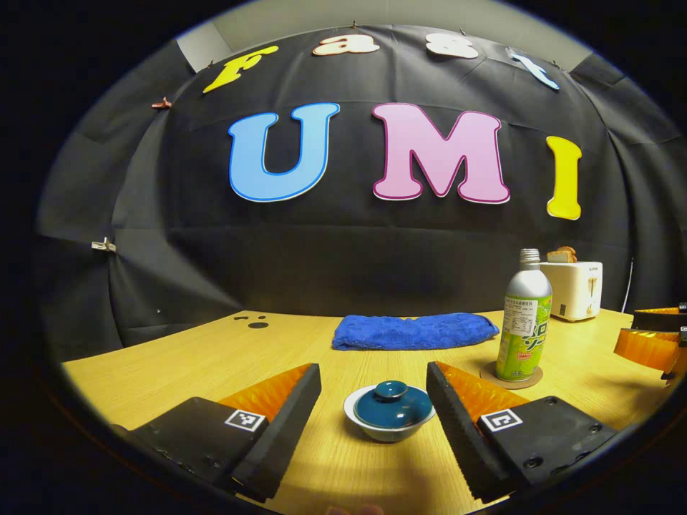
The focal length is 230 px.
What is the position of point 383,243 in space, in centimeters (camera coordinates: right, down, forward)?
(9.6, -3.9, 54.7)

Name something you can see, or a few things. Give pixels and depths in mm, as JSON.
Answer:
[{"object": "teacup", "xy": [388, 423], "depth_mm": 124}, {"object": "folded blue towel", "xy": [414, 331], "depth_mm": 394}, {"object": "wooden table", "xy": [203, 357], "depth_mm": 312}]

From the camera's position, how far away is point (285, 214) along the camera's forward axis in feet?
1.888

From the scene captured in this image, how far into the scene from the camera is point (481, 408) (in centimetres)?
6.9

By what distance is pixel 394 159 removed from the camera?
0.507 m

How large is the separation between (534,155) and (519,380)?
25.85 inches

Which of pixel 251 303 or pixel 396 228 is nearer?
pixel 396 228

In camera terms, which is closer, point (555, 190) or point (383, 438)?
point (383, 438)

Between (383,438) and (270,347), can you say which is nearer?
(383,438)

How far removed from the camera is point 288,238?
0.586m

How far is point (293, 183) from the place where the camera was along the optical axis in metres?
0.553

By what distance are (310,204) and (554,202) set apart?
68.2 centimetres

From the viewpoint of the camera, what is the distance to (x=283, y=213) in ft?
1.889

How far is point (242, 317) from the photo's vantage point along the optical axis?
24.39 inches

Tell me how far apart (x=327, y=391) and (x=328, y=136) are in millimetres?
631

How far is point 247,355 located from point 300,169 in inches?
19.63

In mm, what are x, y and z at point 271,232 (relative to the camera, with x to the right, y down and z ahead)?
(-194, -78, 590)

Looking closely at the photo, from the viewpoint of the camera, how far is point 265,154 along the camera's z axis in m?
0.565
